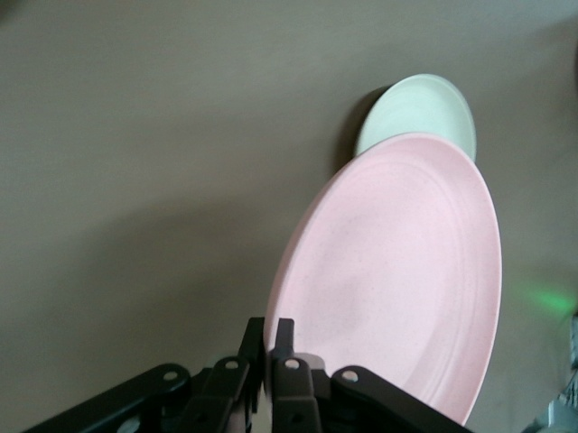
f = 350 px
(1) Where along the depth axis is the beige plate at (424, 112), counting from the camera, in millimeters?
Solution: 427 mm
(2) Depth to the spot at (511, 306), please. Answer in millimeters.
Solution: 628 mm
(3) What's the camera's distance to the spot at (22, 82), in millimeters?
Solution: 255 mm
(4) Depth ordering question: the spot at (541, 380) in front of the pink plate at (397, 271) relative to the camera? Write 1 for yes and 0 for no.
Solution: 0
